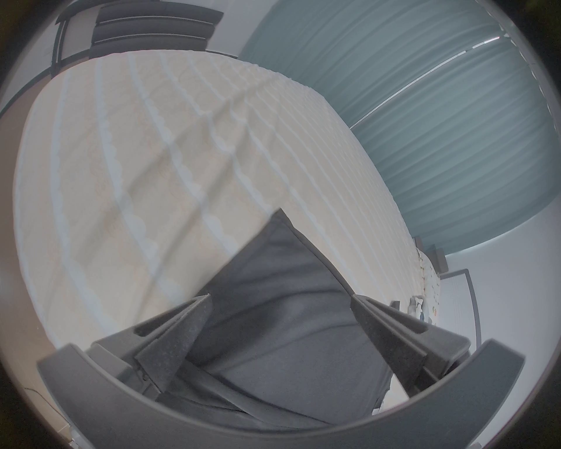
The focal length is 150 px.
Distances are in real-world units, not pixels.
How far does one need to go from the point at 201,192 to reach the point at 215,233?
2.04 inches

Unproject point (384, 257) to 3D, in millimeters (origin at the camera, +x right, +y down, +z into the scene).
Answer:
(360, 114, 455)

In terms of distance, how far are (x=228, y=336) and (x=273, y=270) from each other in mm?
89

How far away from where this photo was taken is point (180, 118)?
0.177 metres

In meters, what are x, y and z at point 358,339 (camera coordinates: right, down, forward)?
(0.155, 0.229, 0.237)

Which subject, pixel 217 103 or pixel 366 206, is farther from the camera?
pixel 366 206

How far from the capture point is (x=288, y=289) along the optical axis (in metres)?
0.185

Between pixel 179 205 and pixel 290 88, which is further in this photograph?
pixel 290 88

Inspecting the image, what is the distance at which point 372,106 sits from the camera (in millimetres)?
983

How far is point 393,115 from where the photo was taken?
93.8 centimetres

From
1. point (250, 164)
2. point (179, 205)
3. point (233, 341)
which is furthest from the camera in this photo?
point (250, 164)

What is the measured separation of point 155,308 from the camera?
10.2cm

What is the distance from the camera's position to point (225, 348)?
0.118m

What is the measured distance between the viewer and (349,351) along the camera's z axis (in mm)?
213

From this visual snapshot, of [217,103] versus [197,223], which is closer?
[197,223]

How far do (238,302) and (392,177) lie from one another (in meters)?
1.650

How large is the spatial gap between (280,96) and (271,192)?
44.2cm

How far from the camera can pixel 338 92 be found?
3.472 ft

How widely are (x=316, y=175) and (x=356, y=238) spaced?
18.7cm

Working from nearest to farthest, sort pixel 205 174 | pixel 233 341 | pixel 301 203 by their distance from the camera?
pixel 233 341 < pixel 205 174 < pixel 301 203

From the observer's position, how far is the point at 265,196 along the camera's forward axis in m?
0.227

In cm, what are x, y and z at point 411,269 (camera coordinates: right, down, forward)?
(77.4, 26.8, 70.4)

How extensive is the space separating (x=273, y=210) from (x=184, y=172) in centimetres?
13.2
